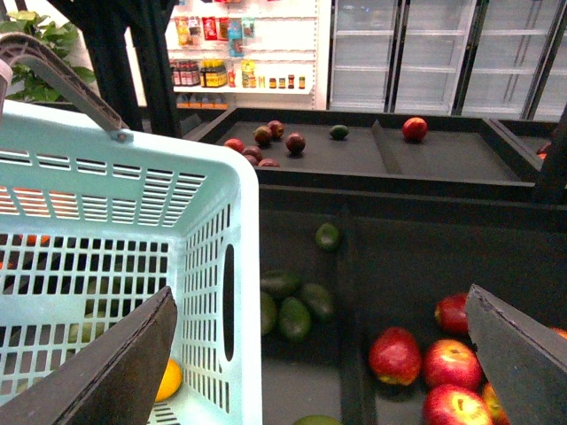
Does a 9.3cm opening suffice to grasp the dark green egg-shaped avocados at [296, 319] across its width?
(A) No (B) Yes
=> B
